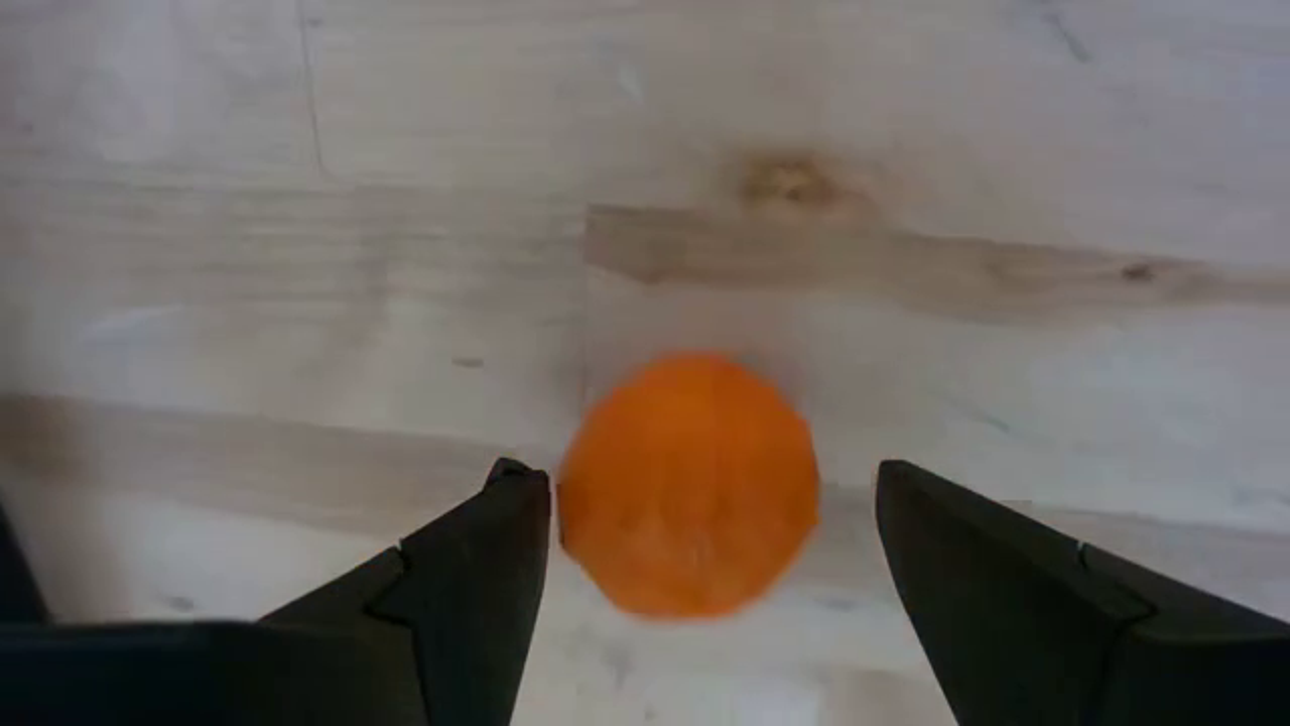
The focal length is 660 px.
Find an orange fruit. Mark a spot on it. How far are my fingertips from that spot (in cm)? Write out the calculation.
Where the fingertips would meet: at (710, 484), depth: about 11.0 cm
Orange fruit: at (688, 487), depth: about 9.9 cm
Forward = object depth - fingertip depth = 9.9 - 11.0 = -1.1 cm
Right of the fingertips: about -0.4 cm
Down from the fingertips: about -0.1 cm
Distance = sqrt(forward^2 + right^2 + down^2) = sqrt((-1.1)^2 + (-0.4)^2 + (-0.1)^2) = 1.2 cm
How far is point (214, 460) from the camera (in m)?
0.149
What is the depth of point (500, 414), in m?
0.133
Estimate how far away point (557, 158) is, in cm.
10.9
